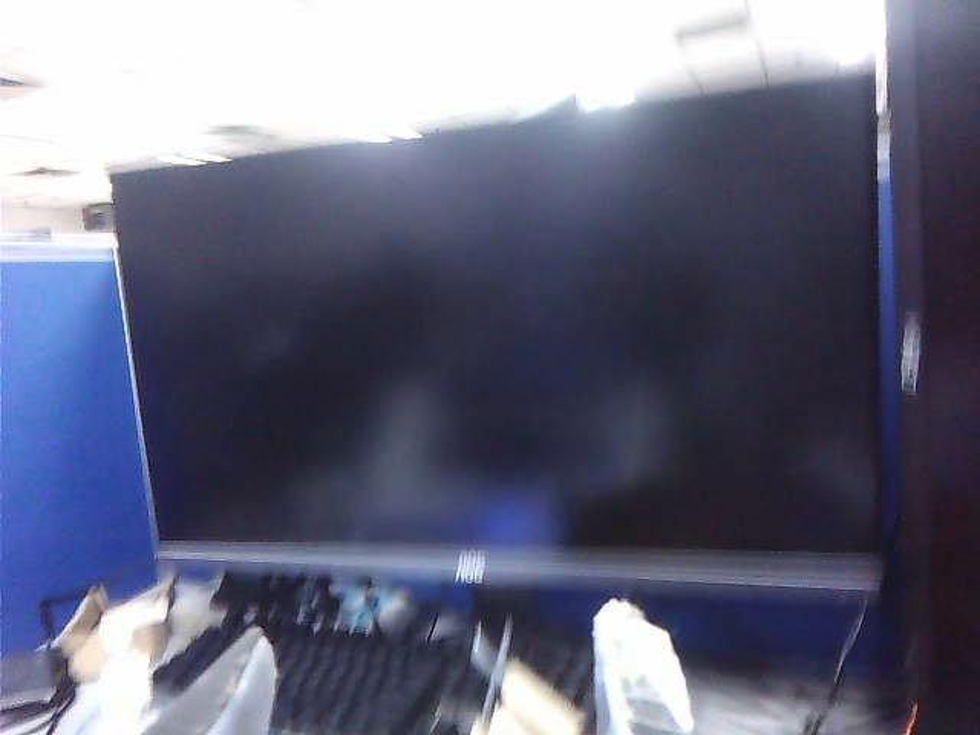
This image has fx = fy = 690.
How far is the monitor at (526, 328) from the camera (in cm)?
57.1
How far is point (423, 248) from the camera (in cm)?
56.0
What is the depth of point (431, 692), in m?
0.58
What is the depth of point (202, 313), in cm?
61.6
